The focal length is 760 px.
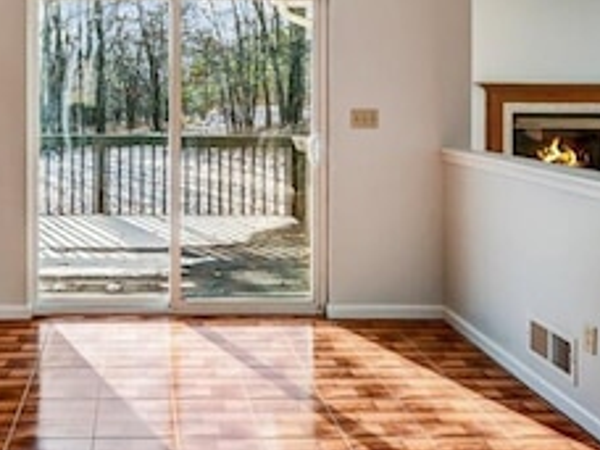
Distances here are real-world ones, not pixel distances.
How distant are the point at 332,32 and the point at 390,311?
1.62 meters

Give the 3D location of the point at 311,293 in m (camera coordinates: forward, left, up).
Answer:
(4.70, -0.03, -0.37)

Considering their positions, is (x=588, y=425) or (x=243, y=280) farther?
(x=243, y=280)

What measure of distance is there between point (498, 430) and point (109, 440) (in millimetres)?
1485

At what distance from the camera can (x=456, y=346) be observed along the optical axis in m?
4.26

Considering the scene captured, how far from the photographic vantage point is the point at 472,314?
14.4 ft

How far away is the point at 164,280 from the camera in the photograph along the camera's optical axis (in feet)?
15.0

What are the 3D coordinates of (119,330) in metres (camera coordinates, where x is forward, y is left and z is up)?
(4.17, 0.99, -0.56)

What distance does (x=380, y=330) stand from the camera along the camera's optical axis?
14.6ft

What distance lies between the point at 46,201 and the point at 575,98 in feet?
18.6

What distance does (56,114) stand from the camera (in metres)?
4.20

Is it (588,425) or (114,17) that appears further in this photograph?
(114,17)

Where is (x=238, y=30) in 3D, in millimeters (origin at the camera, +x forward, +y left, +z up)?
(4359, 368, 1137)

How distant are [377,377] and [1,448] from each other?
1706mm

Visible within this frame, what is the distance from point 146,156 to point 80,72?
0.63m

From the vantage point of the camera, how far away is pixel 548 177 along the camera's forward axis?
3.52 metres

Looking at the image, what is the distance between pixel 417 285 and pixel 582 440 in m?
1.53

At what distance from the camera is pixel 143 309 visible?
14.8 ft

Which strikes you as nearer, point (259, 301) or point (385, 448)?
point (385, 448)

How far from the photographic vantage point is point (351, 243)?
4579 millimetres

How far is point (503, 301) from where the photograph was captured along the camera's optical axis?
4.00 m
